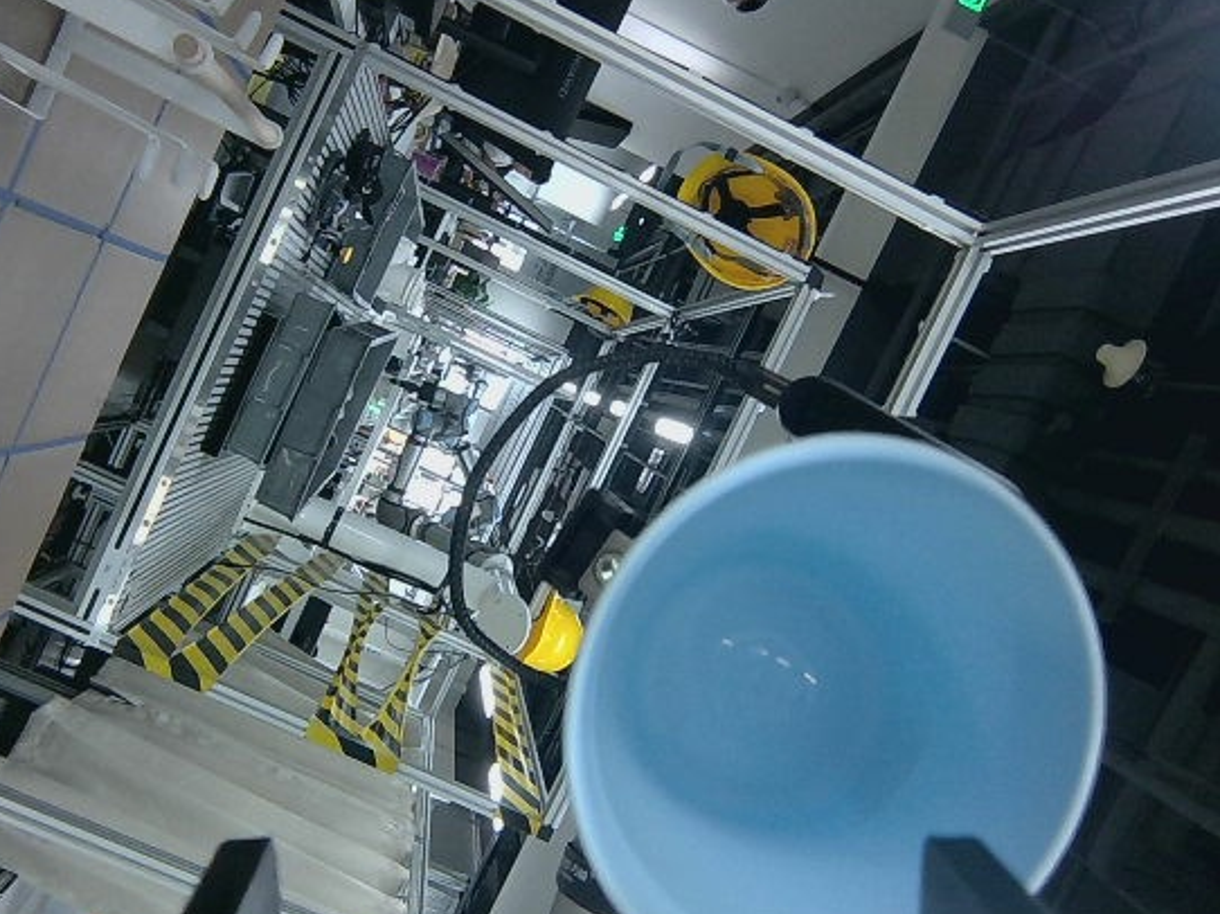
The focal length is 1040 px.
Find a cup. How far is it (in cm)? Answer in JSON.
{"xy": [842, 665], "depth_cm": 21.2}
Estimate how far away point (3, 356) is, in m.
0.939
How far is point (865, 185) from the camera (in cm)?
132.5
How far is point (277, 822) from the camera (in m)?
2.858
